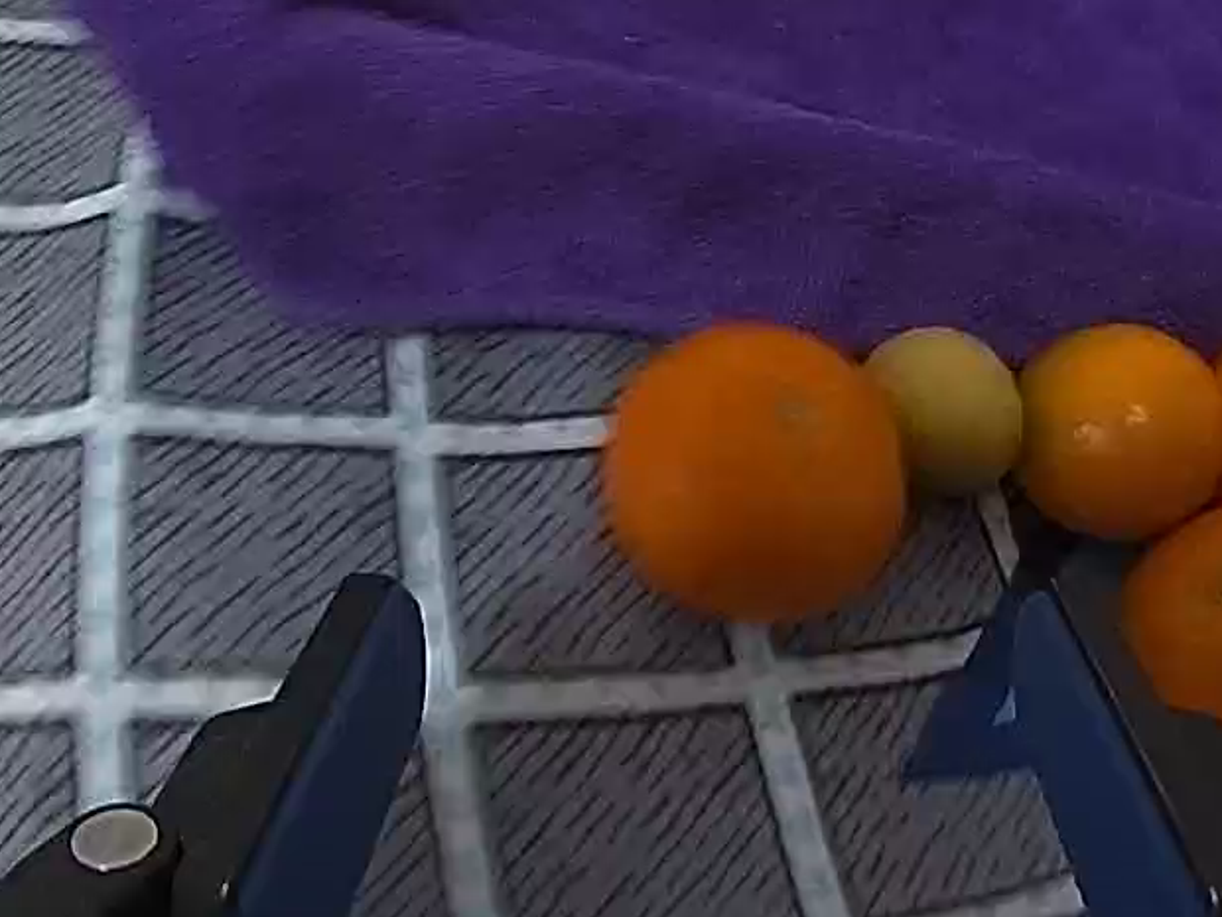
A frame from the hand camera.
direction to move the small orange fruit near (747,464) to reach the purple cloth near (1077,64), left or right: right
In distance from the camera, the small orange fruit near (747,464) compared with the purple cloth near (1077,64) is closer.
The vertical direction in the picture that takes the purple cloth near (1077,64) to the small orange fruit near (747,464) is down.
